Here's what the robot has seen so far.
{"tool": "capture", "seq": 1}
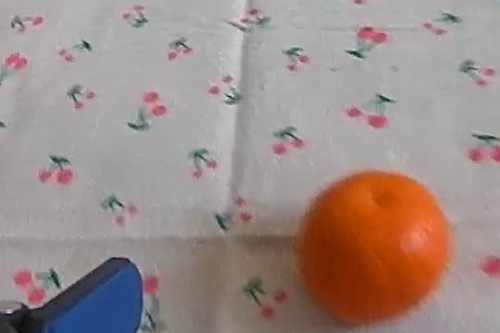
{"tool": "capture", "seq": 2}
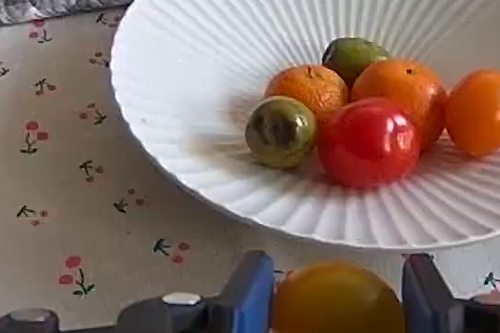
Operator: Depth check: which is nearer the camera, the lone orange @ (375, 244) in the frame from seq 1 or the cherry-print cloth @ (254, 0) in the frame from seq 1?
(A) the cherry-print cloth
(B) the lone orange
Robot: B
